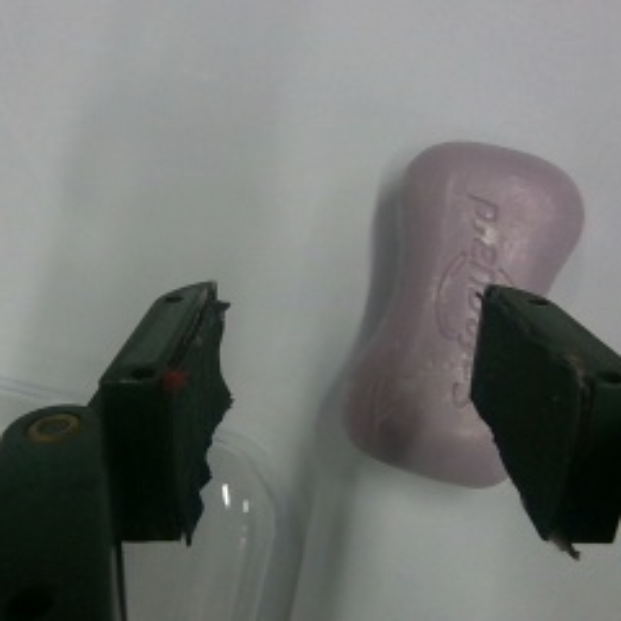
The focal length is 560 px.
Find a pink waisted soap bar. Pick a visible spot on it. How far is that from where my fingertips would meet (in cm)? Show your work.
Where the fingertips would meet: at (345, 348), depth ≈ 11.4 cm
Pink waisted soap bar: at (490, 200), depth ≈ 14.7 cm
Ahead = object depth − fingertip depth = 14.7 − 11.4 = 3.3 cm
Right of the fingertips ≈ 4.1 cm
Down from the fingertips ≈ -3.6 cm
Total distance = √(ahead² + right² + down²) = √(3.3² + 4.1² + (-3.6)²) = 6.4 cm
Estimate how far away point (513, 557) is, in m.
0.163
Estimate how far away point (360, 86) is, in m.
0.186
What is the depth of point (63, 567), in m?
0.050
